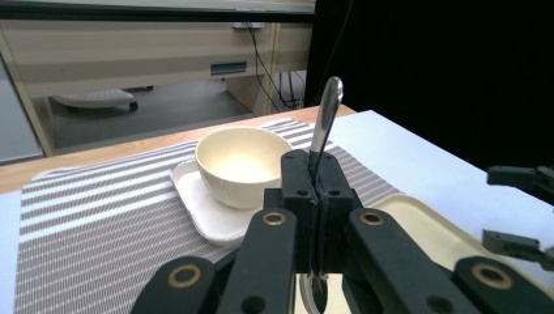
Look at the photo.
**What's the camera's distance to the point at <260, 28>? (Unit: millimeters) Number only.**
1496

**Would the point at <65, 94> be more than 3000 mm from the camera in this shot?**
No.

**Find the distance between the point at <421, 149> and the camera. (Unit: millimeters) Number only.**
537

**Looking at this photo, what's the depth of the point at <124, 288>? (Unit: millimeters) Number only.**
257

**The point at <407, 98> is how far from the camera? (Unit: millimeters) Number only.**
1302

